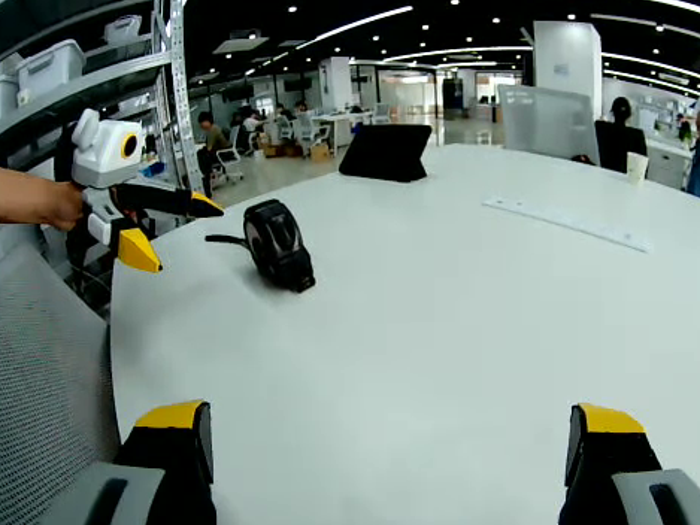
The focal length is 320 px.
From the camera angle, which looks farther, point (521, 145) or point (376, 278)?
point (521, 145)

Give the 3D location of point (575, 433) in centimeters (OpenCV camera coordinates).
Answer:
(7.3, 5.9, 7.4)

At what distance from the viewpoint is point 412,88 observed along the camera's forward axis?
5134 mm

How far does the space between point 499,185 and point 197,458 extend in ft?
2.12

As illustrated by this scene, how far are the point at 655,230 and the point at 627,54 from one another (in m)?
6.18

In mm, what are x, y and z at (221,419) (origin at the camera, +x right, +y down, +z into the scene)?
(-97, 114, 197)

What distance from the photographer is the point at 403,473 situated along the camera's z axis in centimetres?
15.1

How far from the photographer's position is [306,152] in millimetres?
4954

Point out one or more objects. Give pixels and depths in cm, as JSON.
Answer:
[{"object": "tape measure", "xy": [276, 240], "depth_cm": 33.5}]

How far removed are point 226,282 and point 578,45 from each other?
484.2 centimetres

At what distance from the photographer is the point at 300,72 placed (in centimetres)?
562.0

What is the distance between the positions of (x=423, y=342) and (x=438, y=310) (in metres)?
0.04

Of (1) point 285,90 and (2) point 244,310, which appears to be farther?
(1) point 285,90

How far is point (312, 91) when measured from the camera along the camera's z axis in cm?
579.9

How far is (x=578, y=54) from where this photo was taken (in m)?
2.70

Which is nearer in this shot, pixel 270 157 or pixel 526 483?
pixel 526 483

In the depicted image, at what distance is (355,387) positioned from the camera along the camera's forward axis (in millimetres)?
214

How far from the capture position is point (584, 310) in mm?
233
